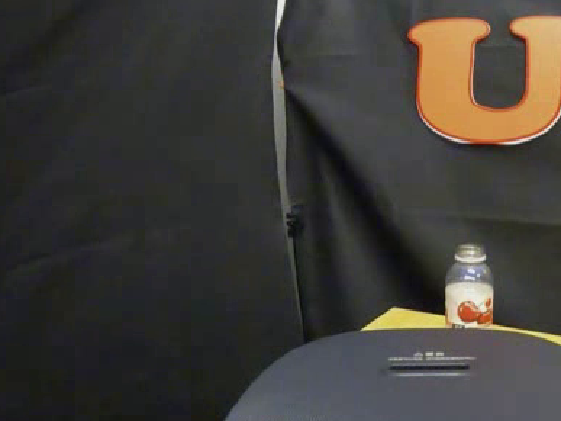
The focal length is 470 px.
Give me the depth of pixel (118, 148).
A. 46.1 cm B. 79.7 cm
B
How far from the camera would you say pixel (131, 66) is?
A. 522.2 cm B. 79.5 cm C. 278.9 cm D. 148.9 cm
B
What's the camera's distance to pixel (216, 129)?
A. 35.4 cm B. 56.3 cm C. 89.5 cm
C
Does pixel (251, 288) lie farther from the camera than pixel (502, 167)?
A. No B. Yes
B
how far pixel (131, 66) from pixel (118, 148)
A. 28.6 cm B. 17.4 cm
B
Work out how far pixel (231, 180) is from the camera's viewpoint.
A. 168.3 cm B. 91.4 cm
B
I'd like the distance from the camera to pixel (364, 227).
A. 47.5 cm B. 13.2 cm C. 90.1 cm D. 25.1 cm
C
